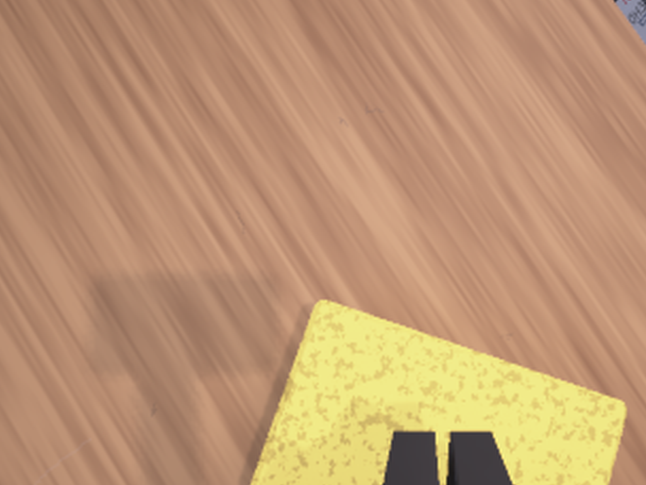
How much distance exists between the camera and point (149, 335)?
0.215 meters

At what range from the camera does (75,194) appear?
22.9 cm

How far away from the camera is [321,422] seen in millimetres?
168

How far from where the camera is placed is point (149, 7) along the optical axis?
0.248 metres

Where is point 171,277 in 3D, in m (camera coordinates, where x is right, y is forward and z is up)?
(-0.057, 0.220, -0.014)

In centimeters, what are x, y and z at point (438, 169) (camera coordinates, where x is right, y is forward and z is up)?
(4.8, 22.7, 2.9)

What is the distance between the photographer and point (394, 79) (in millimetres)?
238

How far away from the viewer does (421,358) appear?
17.2 centimetres

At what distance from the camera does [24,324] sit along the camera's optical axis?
0.218 metres

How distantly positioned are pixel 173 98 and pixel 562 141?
6.24 inches

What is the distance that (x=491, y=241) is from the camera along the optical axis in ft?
0.720
